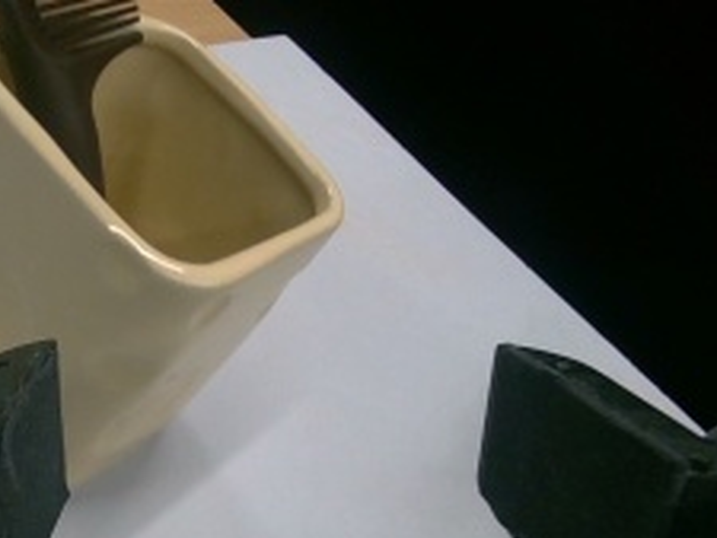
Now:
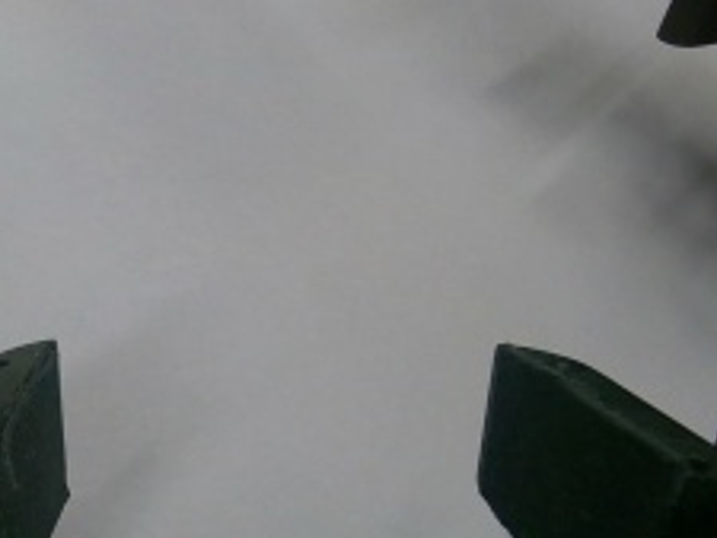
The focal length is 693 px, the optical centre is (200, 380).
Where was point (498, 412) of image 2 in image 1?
on the gripper
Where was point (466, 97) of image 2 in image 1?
out of view
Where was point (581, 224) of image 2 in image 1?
out of view
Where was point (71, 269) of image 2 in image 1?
out of view
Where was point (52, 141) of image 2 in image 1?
out of view
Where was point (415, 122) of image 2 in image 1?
out of view
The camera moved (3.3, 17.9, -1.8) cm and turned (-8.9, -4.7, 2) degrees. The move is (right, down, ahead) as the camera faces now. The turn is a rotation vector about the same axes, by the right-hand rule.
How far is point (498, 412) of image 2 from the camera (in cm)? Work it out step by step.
Match in image 1: it moves with the camera, so can't triangulate
Depth: about 10.4 cm
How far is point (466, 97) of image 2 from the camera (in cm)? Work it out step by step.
Match in image 1: out of view, so can't triangulate
Depth: about 29.2 cm
